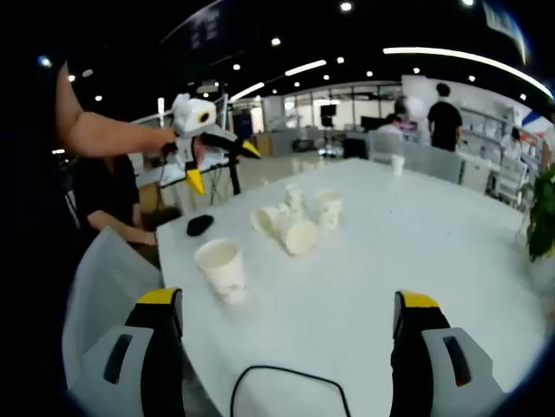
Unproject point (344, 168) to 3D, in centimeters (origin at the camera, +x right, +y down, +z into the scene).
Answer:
(31.8, -23.5, 94.9)

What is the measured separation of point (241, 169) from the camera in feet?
14.54

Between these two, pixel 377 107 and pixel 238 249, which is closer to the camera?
pixel 238 249

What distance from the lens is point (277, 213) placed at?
17.13 inches

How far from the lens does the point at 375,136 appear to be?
191.4 centimetres

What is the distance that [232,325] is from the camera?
23.2 centimetres

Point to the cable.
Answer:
(291,371)

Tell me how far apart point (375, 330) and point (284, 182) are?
27.02 inches

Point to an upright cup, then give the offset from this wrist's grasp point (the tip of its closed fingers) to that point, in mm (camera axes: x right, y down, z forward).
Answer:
(221, 269), offset (-98, 23, 99)

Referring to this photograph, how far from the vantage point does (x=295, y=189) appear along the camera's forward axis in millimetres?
484

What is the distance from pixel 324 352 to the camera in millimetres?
184

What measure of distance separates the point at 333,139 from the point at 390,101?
2220mm

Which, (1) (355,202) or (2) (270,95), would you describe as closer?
(1) (355,202)

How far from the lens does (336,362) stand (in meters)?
0.17

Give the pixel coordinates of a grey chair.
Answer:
(104,278)

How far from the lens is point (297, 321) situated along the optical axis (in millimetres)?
234

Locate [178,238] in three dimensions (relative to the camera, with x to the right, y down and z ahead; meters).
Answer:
(-0.314, 0.079, 0.463)

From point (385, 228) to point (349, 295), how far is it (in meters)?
0.24

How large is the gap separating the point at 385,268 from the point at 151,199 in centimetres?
188.3

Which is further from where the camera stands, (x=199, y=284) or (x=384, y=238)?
(x=384, y=238)
